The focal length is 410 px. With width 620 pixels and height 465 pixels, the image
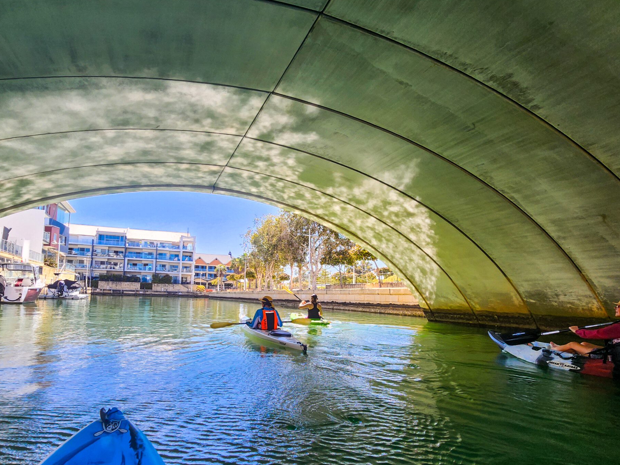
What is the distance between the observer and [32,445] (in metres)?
4.08

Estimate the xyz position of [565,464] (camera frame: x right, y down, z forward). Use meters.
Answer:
(2.74, 2.54, 4.61)

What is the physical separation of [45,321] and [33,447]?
1728cm

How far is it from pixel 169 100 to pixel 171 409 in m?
7.92

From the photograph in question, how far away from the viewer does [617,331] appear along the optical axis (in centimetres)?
932

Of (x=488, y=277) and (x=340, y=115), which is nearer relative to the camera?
(x=340, y=115)

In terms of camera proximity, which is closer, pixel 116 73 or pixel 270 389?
pixel 270 389

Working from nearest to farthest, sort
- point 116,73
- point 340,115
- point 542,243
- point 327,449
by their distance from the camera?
point 327,449
point 116,73
point 340,115
point 542,243

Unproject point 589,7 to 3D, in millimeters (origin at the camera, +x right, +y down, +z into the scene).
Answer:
(4234, -3402, 7278)

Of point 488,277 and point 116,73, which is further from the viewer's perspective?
point 488,277

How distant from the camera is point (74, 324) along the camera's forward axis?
56.7 feet

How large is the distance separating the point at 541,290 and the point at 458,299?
5721 mm

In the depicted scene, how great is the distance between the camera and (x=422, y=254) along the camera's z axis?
20064mm

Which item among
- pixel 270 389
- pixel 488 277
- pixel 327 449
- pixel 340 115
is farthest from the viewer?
pixel 488 277

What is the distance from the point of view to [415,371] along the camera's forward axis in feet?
31.3

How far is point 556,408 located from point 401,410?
264 cm

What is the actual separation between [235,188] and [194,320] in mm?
8273

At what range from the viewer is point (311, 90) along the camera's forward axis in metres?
10.2

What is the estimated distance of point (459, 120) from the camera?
34.4 feet

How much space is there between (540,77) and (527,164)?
305 cm

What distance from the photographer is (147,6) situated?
24.0 ft

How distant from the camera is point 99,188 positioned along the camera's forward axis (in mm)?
17656

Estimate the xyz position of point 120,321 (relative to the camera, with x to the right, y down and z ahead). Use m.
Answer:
(-9.67, 4.54, 19.54)
